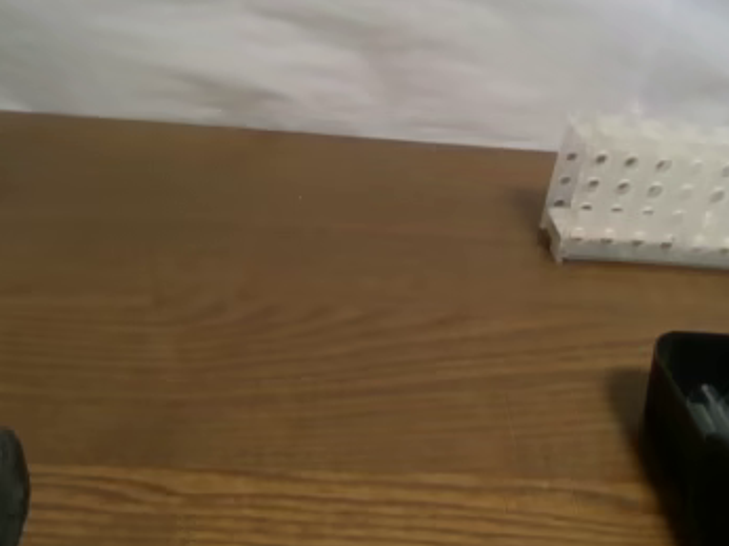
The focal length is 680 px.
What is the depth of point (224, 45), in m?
0.591
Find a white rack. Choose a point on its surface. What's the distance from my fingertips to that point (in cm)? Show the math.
Where the fingertips would meet: at (356, 473), depth ~ 9.7 cm
White rack: at (671, 195), depth ~ 46.2 cm
Ahead = object depth - fingertip depth = 46.2 - 9.7 = 36.5 cm
Right of the fingertips ~ 21.4 cm
Down from the fingertips ~ -5.4 cm
Straight-line distance = sqrt(ahead**2 + right**2 + down**2) = sqrt(36.5**2 + 21.4**2 + (-5.4)**2) = 42.7 cm
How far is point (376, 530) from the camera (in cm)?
28.4
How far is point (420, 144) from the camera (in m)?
0.634
